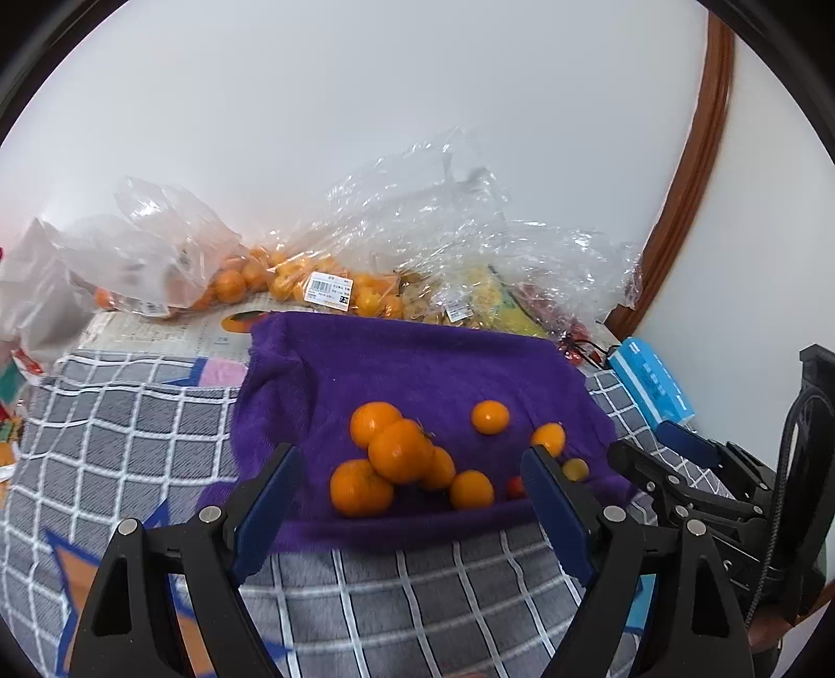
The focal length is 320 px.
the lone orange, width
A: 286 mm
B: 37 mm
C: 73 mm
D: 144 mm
B
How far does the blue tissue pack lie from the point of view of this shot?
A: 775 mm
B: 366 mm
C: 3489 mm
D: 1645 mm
B
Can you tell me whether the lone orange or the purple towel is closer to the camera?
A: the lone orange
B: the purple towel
A
